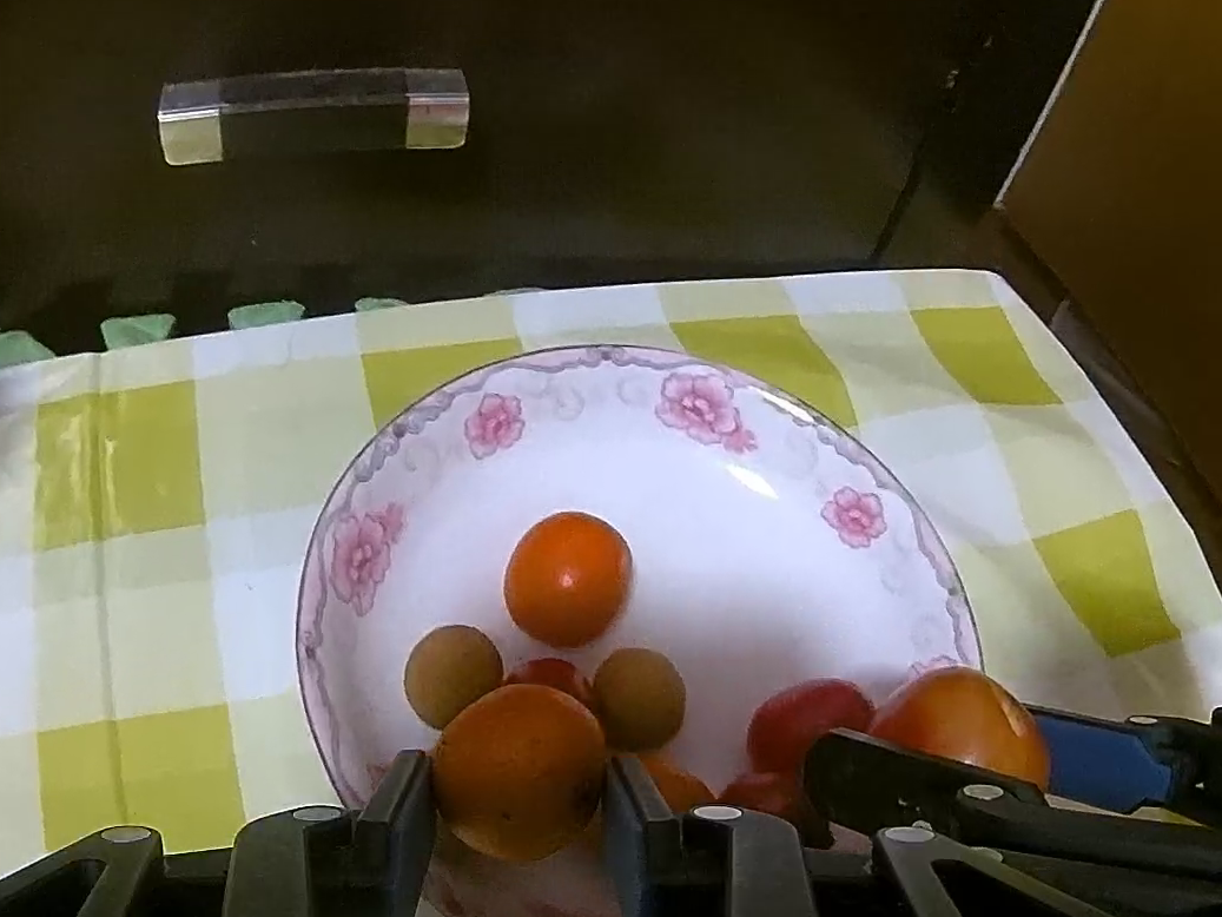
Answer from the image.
After mirroring the image left-to-right, which would appear higher, the small orange fruit at (572,569) or the tomato at (951,713)? Answer: the small orange fruit
Suppose a bug flipped the camera feed horizontally. Would the tomato at (951,713) then show up to the right or left of the small orange fruit at (572,569)? Answer: left
If a cloth were dragged sideways across the view toward the right, which would be the final one it met, the small orange fruit at (572,569) or the tomato at (951,713)? Answer: the tomato
